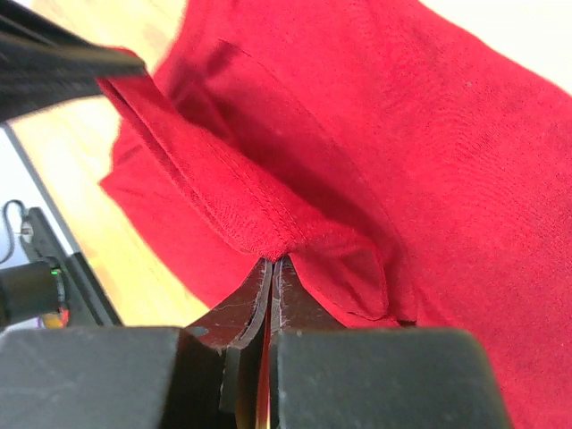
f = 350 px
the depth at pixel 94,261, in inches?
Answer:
Depth: 15.0 in.
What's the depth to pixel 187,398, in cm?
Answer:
That's 3.6 cm.
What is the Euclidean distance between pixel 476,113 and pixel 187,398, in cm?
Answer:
The distance is about 17.5 cm.
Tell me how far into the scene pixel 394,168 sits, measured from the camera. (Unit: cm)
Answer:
18.8 cm or so.
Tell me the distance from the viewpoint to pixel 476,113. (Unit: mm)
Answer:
It's roughly 164 mm from the lens.
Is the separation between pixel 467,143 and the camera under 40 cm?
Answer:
Yes
